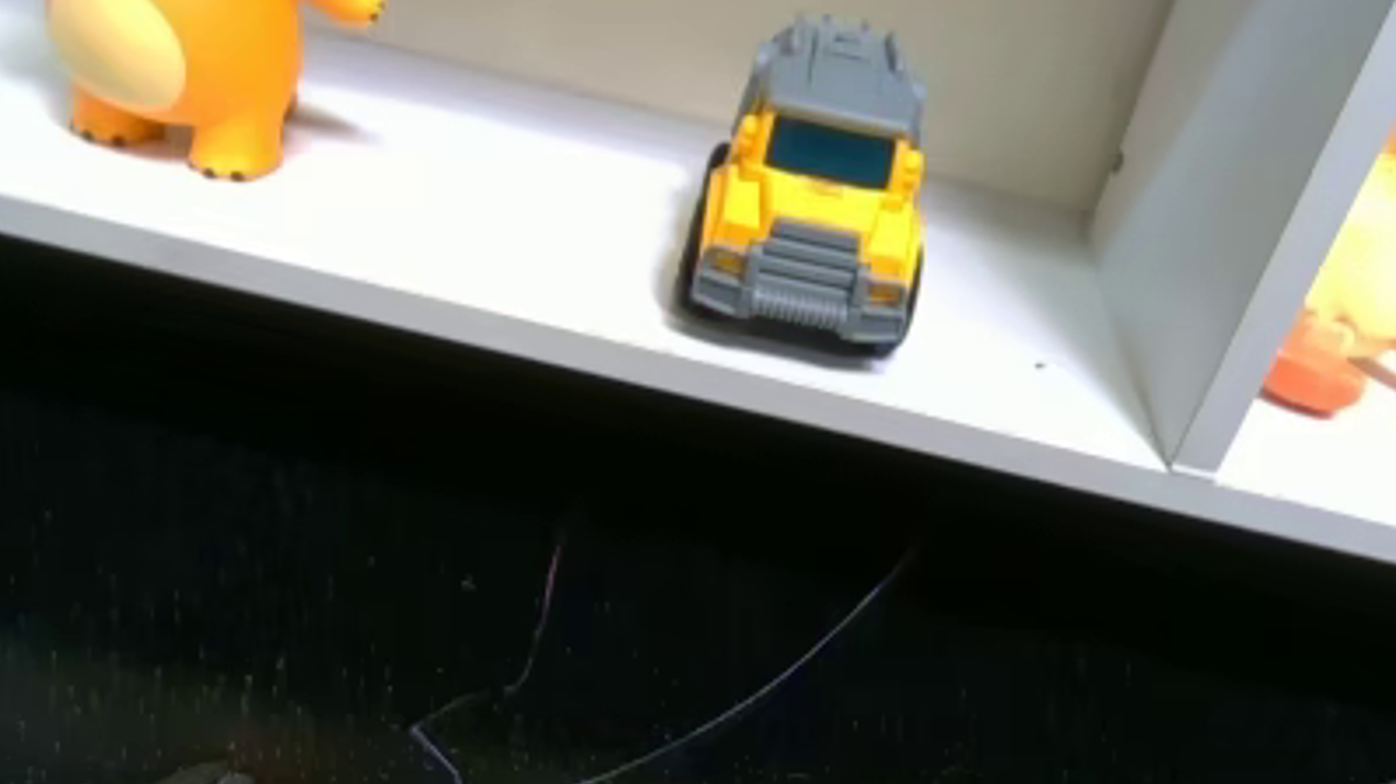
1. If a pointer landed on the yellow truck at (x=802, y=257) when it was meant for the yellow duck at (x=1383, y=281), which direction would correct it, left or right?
right
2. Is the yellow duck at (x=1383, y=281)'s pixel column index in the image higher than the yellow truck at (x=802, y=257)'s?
yes
